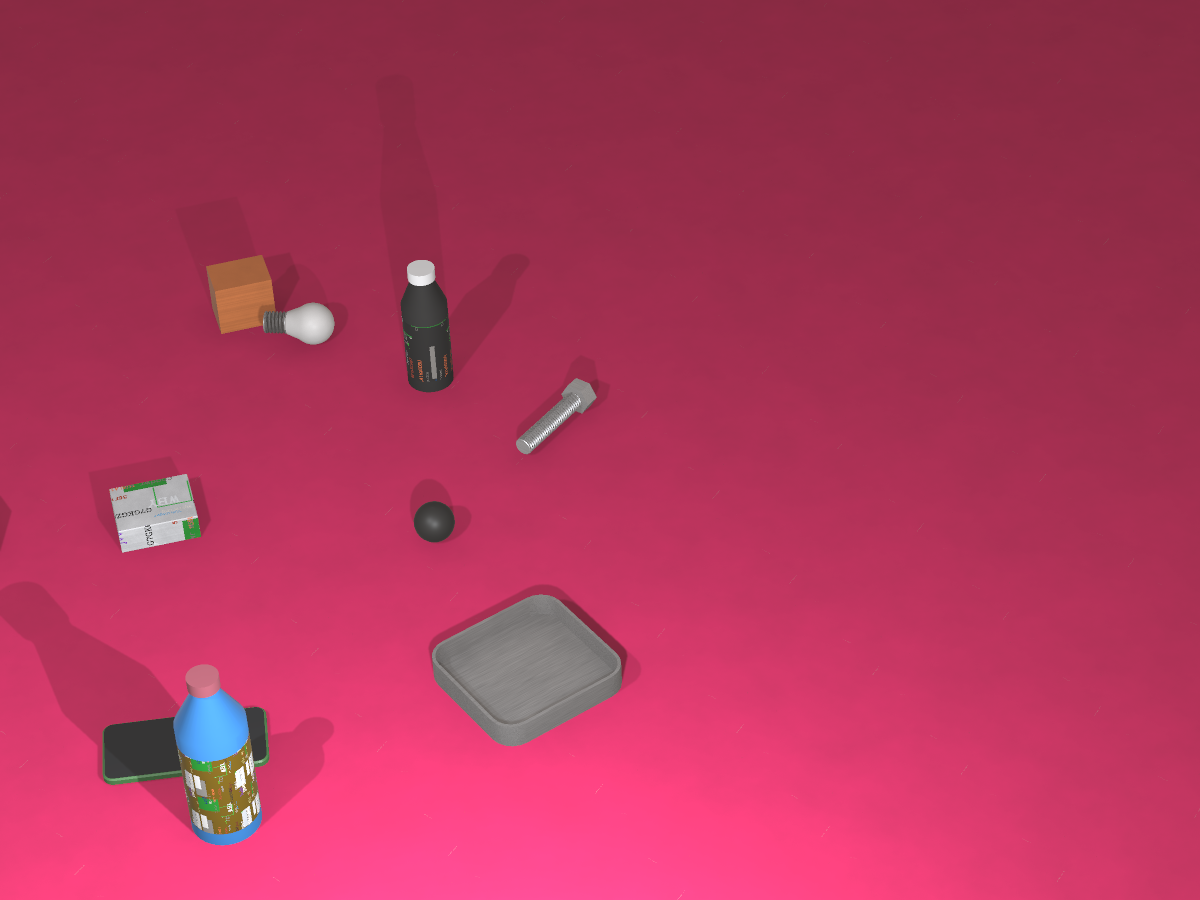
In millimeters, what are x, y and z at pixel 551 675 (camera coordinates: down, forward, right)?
(222, 2827, -48)

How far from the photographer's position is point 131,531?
2.978 meters

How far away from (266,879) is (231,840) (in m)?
0.057

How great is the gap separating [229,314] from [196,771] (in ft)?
2.588

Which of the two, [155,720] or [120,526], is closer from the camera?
[155,720]

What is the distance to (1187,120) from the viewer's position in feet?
11.611

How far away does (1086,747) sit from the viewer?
273.1cm

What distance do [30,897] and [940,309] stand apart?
1.245 m

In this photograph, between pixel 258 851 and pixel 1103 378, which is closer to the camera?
pixel 258 851

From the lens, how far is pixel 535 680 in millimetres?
2822

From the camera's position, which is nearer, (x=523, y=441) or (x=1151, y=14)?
(x=523, y=441)

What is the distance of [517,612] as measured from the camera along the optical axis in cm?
287.8

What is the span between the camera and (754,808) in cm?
268.6

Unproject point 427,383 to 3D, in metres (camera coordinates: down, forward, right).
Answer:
(-0.073, 3.173, -0.191)

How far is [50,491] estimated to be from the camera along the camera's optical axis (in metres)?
3.073

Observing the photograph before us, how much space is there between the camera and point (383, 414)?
3.154m

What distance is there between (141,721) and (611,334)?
2.491 ft
